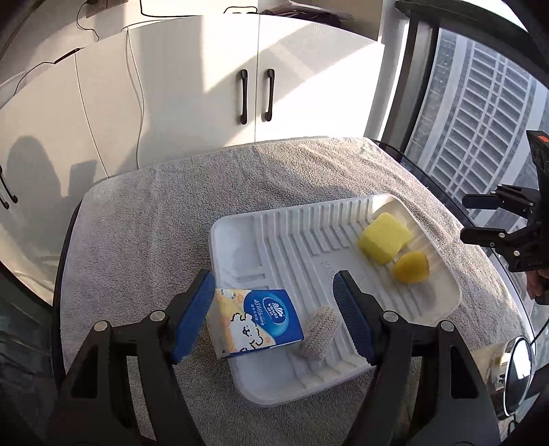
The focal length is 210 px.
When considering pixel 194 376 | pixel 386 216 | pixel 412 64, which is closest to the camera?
pixel 194 376

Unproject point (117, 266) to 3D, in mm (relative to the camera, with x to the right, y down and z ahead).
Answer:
(-196, 60, 210)

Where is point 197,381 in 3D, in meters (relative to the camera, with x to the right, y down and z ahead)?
(-0.067, 0.145, 0.139)

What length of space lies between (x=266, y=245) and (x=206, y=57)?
0.378 meters

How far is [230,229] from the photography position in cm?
23.4

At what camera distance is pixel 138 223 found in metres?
0.259

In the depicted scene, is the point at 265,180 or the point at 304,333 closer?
the point at 304,333

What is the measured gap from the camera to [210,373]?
0.148 m

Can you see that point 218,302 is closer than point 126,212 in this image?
Yes

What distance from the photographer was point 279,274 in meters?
0.226

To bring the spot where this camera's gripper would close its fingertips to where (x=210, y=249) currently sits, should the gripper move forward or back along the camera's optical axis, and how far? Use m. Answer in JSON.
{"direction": "forward", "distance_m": 0.076}

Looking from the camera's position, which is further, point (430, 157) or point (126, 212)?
point (430, 157)

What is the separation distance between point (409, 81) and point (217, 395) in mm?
802

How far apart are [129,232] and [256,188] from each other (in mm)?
203

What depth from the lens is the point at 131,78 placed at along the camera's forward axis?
10.80 inches

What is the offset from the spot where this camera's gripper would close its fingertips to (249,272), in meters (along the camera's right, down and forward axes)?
(-0.025, 0.023, 0.095)

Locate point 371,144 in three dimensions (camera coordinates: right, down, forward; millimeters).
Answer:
(256, -194, 481)

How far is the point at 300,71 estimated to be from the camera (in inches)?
16.08

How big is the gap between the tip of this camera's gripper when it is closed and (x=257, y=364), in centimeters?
9.8

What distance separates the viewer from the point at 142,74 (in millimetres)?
281

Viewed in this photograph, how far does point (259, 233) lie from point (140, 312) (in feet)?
0.548

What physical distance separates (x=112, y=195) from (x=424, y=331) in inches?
16.93

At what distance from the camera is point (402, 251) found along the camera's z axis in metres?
0.250

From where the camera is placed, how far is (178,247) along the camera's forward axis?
239 millimetres

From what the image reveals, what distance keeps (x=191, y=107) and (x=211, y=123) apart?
0.204 ft

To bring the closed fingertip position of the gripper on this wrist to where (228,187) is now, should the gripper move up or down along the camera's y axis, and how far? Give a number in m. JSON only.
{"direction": "up", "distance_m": 0.084}

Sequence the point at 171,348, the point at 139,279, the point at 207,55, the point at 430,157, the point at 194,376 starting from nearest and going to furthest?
the point at 171,348 → the point at 194,376 → the point at 139,279 → the point at 207,55 → the point at 430,157
